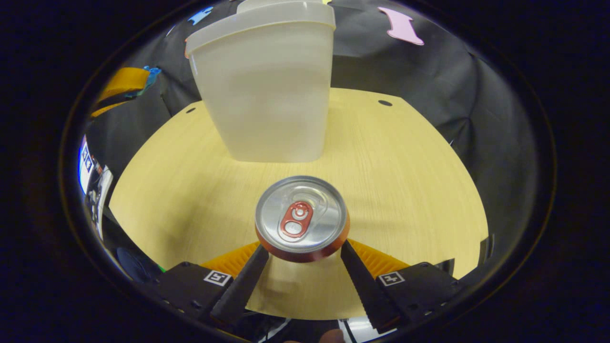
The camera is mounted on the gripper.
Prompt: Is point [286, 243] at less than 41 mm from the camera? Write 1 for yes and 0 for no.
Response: 0

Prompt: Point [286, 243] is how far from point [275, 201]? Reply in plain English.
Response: Somewhere around 33 mm.

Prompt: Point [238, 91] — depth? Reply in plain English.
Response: Somewhere near 144 mm.

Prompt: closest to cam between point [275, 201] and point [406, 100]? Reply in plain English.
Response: Point [275, 201], I think.

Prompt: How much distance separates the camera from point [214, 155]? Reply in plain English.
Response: Depth: 279 mm.

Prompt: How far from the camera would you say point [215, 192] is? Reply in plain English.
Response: Close to 220 mm.

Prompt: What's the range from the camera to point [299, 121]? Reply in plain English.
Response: Estimated at 190 mm.

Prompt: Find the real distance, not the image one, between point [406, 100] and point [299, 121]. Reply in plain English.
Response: It comes to 658 mm.

